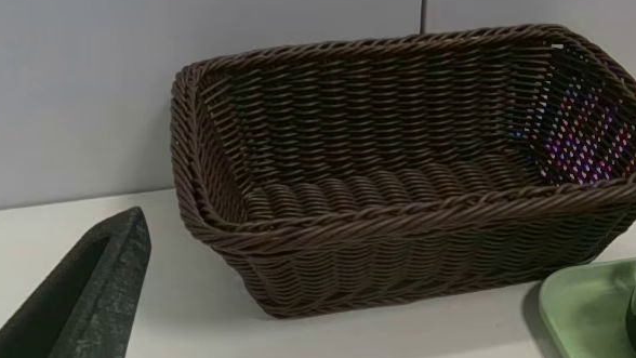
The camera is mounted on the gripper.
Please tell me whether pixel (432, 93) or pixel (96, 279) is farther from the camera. Pixel (432, 93).
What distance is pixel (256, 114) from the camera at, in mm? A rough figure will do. 513mm.
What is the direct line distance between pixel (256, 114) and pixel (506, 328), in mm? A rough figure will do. 231mm.
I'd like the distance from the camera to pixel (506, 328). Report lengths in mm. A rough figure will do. 417mm.
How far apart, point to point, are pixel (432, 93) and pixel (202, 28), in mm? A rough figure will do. 172mm.
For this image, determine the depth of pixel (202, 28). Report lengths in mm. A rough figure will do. 489mm.
